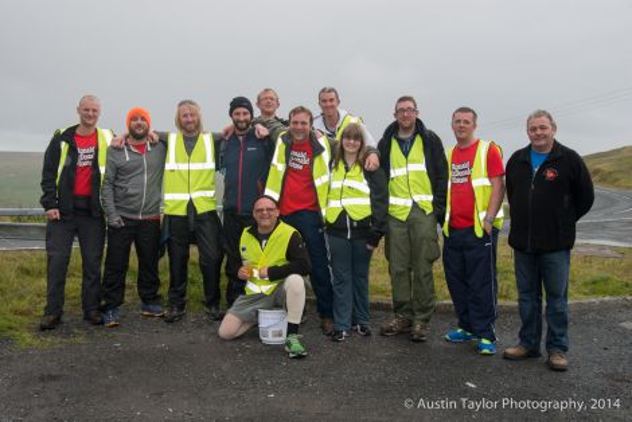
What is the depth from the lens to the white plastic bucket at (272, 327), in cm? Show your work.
Edges: (272, 309), (272, 344)
Real size across the line of sight: about 35.8 cm
Apparent size = 344 - 309 = 35 px
Focal length: about 570 px
Depth = focal length * real size / apparent size = 570 * 35.8 / 35 = 583.0 cm
